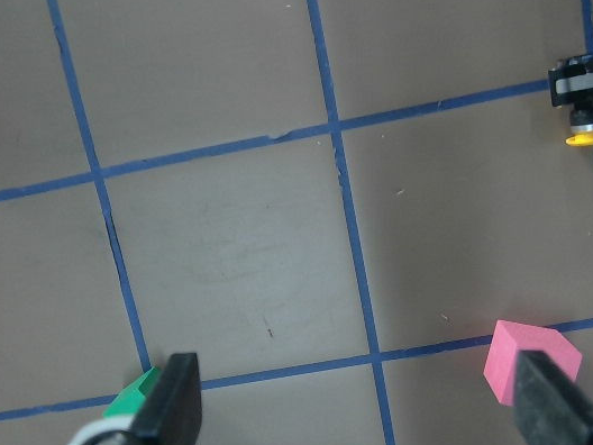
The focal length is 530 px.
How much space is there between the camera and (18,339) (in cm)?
56.8

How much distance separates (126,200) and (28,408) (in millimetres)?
262

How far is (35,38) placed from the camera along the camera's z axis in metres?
0.51

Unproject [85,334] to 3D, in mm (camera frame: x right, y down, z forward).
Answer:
(-221, 118, 559)

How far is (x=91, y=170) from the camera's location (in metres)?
0.53

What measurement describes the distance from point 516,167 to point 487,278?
0.359ft

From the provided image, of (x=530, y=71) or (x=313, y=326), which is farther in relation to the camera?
(x=313, y=326)

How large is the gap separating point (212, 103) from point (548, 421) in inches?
17.38

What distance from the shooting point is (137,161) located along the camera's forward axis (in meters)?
0.52

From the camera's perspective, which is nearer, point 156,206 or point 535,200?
point 535,200

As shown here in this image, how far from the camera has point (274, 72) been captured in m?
0.50

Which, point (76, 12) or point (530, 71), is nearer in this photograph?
point (530, 71)

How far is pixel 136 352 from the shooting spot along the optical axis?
0.56 m

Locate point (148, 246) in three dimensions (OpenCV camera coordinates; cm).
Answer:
(-14.9, 2.5, 53.6)

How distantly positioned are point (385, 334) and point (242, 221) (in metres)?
0.18

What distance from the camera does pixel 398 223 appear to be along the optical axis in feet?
1.66

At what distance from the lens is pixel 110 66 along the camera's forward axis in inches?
20.08

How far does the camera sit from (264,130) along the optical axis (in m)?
0.51

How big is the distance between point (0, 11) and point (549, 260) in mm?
576

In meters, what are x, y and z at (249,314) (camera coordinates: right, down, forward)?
(-0.047, 0.094, 0.538)

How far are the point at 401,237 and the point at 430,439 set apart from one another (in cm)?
21.9
